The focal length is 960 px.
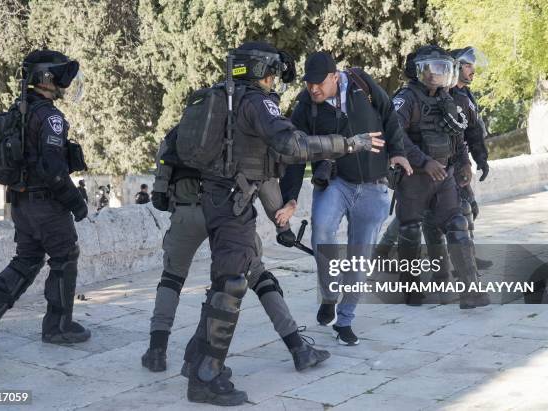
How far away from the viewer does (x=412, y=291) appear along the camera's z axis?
749 cm

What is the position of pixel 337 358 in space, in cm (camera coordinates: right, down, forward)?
(39, 94, 590)

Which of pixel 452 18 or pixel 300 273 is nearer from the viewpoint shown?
pixel 300 273

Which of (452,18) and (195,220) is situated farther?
(452,18)

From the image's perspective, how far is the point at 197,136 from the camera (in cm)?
515

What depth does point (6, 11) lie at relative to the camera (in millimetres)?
35941

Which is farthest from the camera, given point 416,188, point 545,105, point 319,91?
point 545,105

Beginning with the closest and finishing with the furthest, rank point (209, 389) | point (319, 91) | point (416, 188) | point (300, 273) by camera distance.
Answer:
point (209, 389) < point (319, 91) < point (416, 188) < point (300, 273)

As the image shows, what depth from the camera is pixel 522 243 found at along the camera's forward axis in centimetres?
1017

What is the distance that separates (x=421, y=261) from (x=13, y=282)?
333cm

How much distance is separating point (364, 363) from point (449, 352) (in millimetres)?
598

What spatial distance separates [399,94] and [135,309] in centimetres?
258

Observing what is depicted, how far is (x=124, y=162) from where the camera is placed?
33.6 m

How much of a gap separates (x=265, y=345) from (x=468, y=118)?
2.70 metres

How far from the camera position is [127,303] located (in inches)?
298

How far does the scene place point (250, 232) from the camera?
5245mm

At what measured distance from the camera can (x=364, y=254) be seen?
6.33 metres

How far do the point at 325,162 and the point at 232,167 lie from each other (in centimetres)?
123

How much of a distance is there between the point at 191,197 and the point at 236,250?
61cm

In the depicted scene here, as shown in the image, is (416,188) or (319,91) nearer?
(319,91)

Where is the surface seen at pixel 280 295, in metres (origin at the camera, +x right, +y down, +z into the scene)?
(0.04, 0.53, 5.72)

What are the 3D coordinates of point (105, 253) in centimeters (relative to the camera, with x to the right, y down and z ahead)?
(-148, 42, 844)

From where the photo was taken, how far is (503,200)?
563 inches
